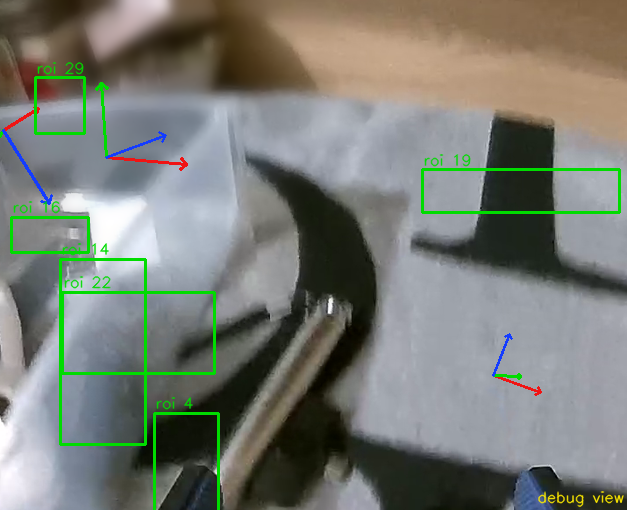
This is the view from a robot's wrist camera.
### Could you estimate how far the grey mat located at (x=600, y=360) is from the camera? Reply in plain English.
The grey mat located at (x=600, y=360) is at a depth of 202 millimetres.

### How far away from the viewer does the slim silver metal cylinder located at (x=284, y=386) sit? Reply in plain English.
The distance between the lens and the slim silver metal cylinder located at (x=284, y=386) is 193 millimetres.

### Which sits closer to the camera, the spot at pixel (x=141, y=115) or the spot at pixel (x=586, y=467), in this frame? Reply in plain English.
In this photo, of the spot at pixel (x=141, y=115) and the spot at pixel (x=586, y=467), the one closer to the camera is the spot at pixel (x=586, y=467).

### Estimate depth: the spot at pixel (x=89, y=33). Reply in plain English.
The photo places the spot at pixel (x=89, y=33) at a depth of 350 millimetres.

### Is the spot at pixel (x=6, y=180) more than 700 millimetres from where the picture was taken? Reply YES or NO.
NO

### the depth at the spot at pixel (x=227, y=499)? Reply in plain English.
The camera sees the spot at pixel (x=227, y=499) at a depth of 164 millimetres.

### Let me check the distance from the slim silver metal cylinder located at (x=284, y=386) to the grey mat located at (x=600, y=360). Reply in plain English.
The vector from the slim silver metal cylinder located at (x=284, y=386) to the grey mat located at (x=600, y=360) has a length of 132 millimetres.

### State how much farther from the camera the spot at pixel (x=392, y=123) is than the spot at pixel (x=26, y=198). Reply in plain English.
The difference in camera distance, the spot at pixel (x=392, y=123) minus the spot at pixel (x=26, y=198), is 51 millimetres.

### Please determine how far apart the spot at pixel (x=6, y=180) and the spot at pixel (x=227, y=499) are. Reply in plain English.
A string stretched from the spot at pixel (x=6, y=180) to the spot at pixel (x=227, y=499) would measure 233 millimetres.

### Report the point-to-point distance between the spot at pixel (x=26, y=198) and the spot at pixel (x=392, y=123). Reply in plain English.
The segment joining the spot at pixel (x=26, y=198) and the spot at pixel (x=392, y=123) has a length of 230 millimetres.

